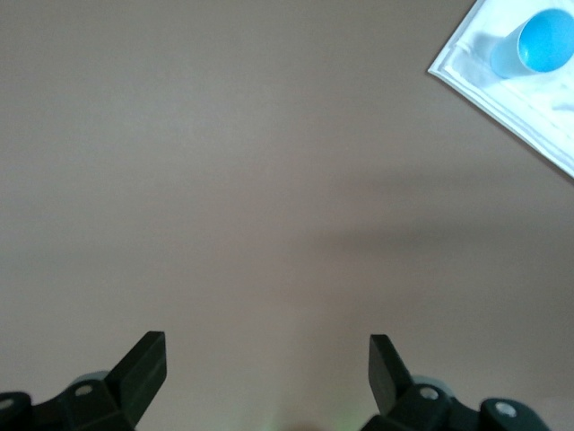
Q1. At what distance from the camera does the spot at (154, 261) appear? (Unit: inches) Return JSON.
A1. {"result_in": 23.2}

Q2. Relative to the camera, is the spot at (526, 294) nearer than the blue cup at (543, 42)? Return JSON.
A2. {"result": false}

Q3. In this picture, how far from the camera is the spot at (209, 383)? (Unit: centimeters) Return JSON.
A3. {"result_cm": 63.7}

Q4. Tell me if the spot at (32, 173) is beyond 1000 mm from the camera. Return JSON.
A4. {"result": false}

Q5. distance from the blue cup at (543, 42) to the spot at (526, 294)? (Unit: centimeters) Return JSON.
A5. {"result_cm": 39.1}

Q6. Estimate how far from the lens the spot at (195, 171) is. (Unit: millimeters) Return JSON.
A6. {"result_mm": 557}

